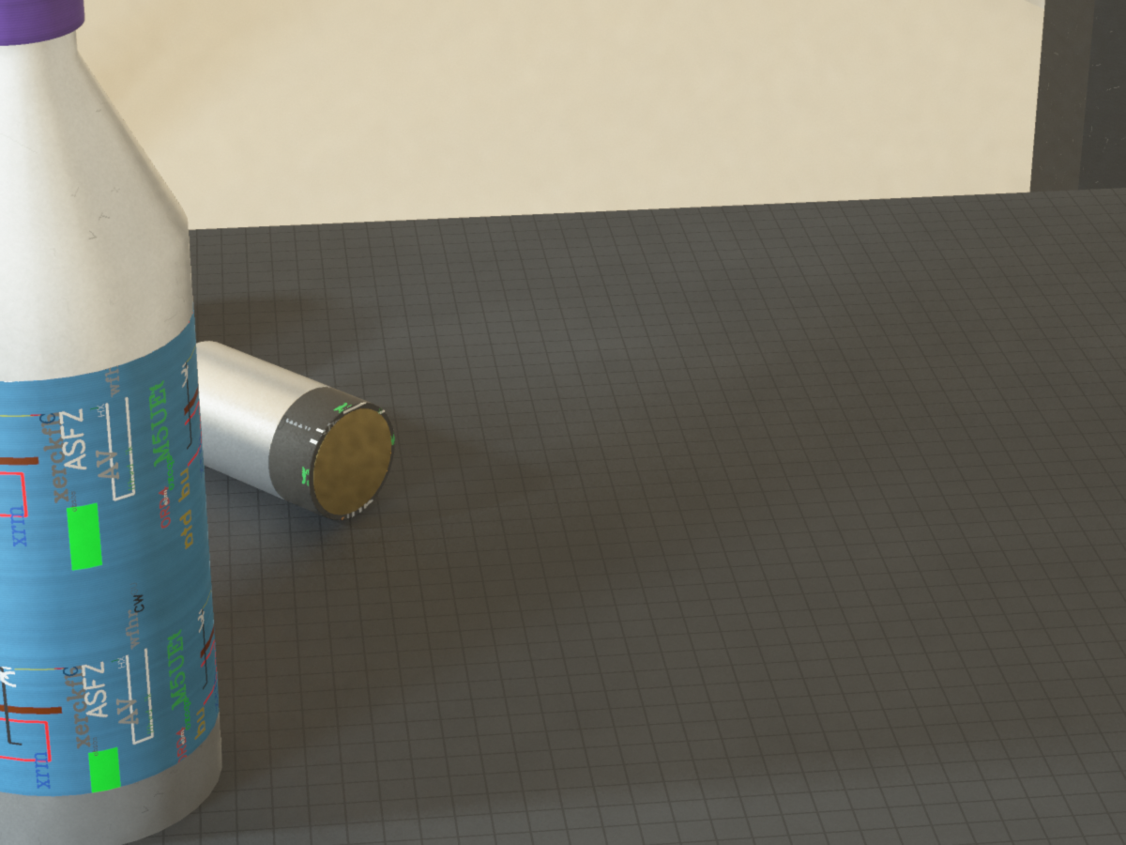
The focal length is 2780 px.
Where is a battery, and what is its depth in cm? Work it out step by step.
Position in the image: (291, 434)
Endpoints: (261, 489), (304, 378)
Apparent size = √((304 - 261)² + (489 - 378)²) = 119 px
Actual size ≈ 3.2 cm
Depth = focal length · actual size / apparent size = 2780 · 3.2 / 119 = 74.8 cm
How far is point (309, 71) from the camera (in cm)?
342.0
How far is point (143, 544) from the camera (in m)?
0.586
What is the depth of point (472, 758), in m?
0.644
